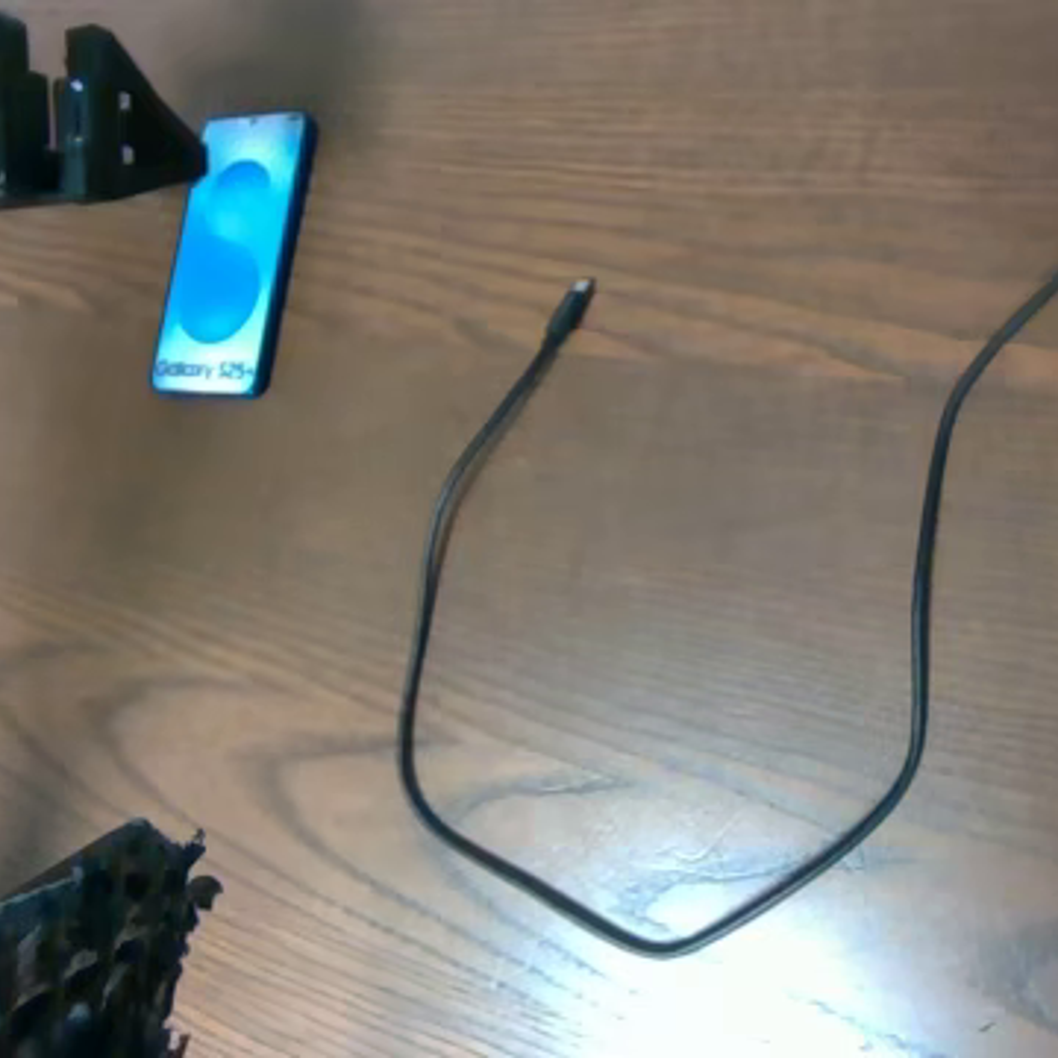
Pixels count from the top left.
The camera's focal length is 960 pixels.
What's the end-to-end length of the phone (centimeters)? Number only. 15.0
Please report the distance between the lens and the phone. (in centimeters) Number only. 49.2
